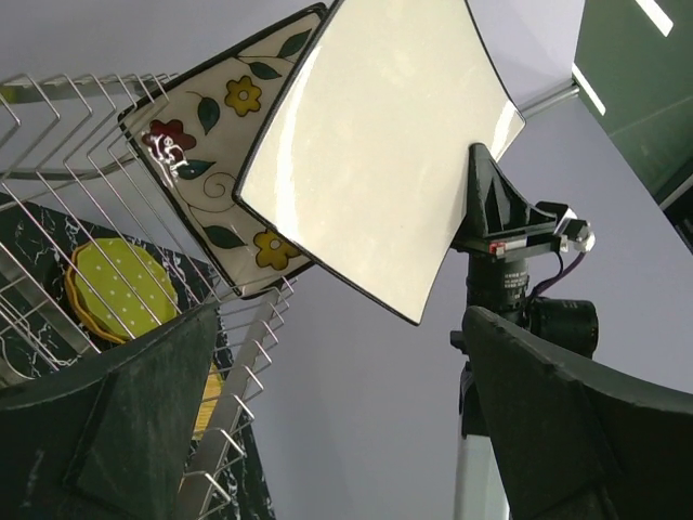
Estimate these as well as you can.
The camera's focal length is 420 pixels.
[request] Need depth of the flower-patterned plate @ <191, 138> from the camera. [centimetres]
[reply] 39.0
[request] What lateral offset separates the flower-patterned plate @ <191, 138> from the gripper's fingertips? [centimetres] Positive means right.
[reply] -14.6
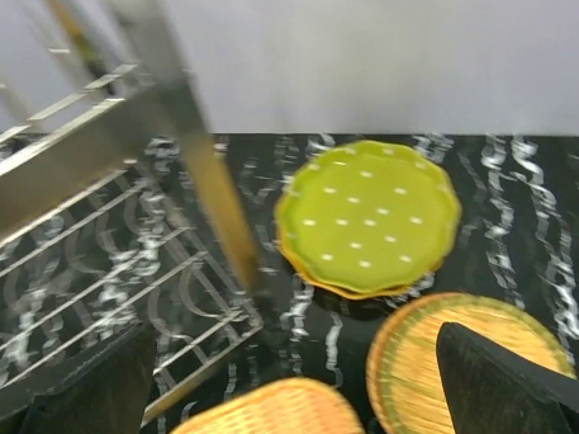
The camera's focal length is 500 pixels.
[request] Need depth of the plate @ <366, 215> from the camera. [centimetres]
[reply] 56.5
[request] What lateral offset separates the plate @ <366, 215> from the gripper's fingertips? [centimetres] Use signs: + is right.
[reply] +7.9
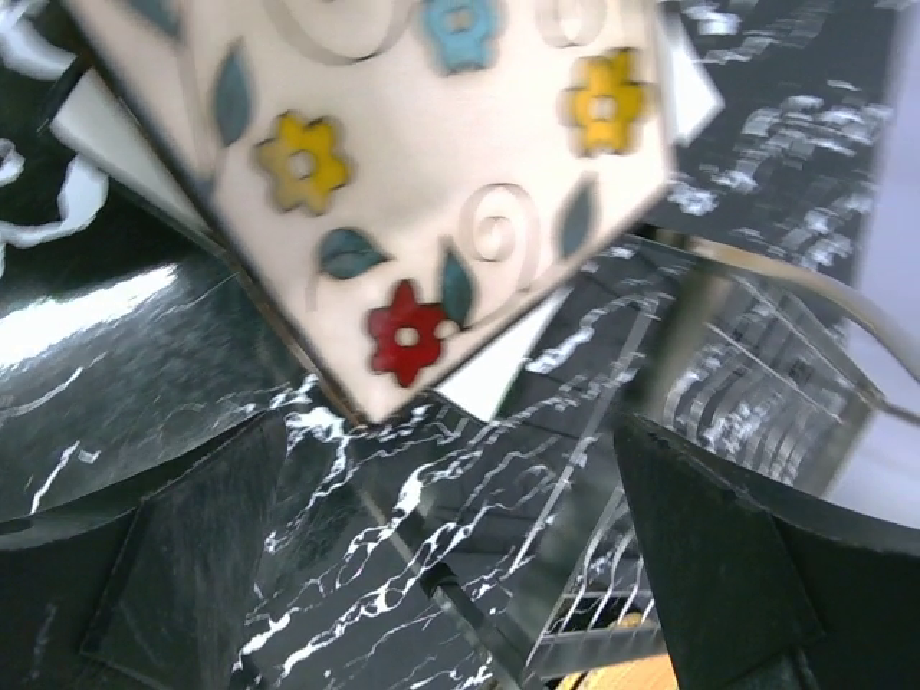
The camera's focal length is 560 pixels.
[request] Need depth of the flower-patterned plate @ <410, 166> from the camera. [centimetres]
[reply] 21.3
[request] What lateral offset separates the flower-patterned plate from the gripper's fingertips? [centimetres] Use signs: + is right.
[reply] -1.8
